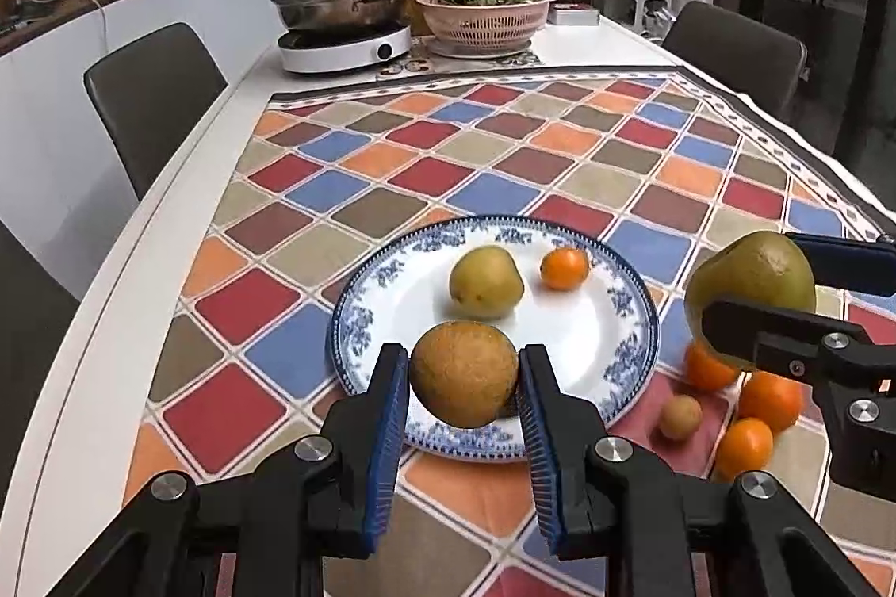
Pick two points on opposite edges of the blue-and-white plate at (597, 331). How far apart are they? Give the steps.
Physical size ≈ 22.2 cm
Edge pixels: (343, 294), (658, 331)
Size in the image = √((658 - 343)² + (331 - 294)²) = 317 px
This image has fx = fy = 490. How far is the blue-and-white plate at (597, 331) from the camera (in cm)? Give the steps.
Distance from the camera = focal length · physical size / size in the image = 490 · 22.2 / 317 = 34.3 cm
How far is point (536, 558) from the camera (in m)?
0.202
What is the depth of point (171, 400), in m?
0.279
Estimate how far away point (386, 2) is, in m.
0.746
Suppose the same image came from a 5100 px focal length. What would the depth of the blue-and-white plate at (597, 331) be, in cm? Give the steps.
Distance from the camera = focal length · physical size / size in the image = 5100 · 22.2 / 317 = 357.2 cm
